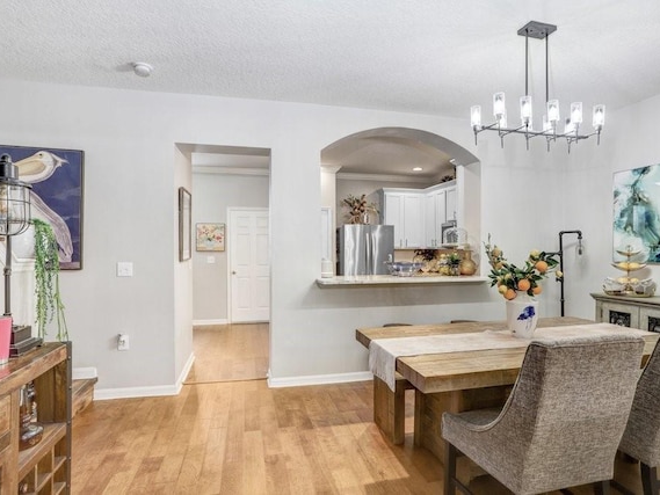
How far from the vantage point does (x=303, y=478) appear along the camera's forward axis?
214 cm

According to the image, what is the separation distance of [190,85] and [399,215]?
4.28m

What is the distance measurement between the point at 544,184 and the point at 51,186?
4.67m

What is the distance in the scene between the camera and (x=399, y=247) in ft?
21.8

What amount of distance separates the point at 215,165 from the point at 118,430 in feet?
14.0

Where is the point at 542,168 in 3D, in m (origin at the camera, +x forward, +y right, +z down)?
(4.16, 2.31, -0.86)

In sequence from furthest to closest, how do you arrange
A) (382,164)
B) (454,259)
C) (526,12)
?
1. (382,164)
2. (454,259)
3. (526,12)

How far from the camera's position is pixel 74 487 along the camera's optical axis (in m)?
2.08

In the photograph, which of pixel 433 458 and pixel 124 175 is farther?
pixel 124 175

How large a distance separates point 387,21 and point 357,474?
259cm

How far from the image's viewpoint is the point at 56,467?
1.69 meters

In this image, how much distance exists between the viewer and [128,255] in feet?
10.9

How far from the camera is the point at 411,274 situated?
3.95 meters

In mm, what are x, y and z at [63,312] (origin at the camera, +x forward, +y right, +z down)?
(3136, -2112, 514)

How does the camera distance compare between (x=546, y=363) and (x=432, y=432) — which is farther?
(x=432, y=432)

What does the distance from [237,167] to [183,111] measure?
2.90 metres

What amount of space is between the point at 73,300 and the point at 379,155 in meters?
4.16

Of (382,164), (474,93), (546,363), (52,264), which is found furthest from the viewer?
(382,164)

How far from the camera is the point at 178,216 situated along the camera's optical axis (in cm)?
352

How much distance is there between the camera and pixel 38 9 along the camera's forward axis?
219 cm

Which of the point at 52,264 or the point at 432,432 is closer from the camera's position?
the point at 432,432

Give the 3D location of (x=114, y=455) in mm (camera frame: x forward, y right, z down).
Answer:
(2398, -1310, 1262)

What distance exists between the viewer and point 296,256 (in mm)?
3603
